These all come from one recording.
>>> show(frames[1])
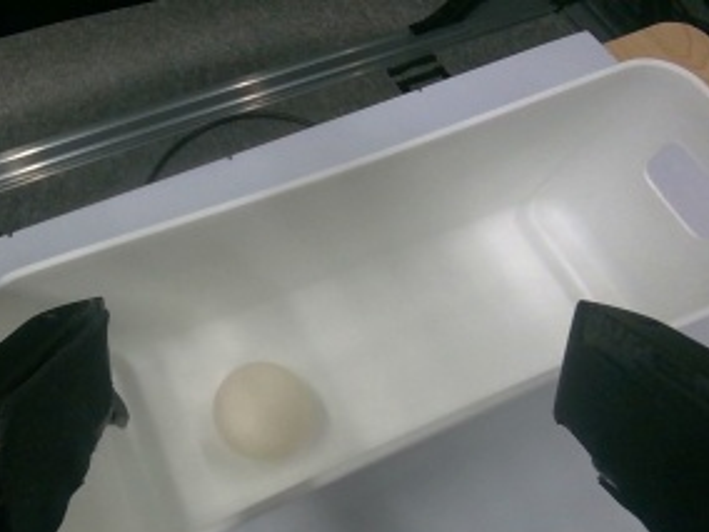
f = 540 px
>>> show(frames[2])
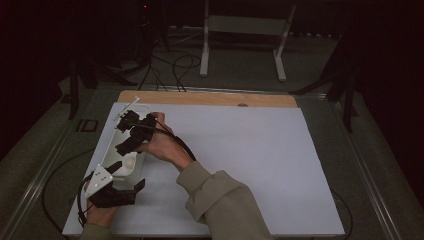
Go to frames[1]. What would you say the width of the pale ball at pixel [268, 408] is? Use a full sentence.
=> For the pale ball at pixel [268, 408], the width is 0.051 m.
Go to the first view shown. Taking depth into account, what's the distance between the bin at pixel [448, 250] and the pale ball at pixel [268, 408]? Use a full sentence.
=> The real-world distance between the bin at pixel [448, 250] and the pale ball at pixel [268, 408] is approximately 0.124 m.
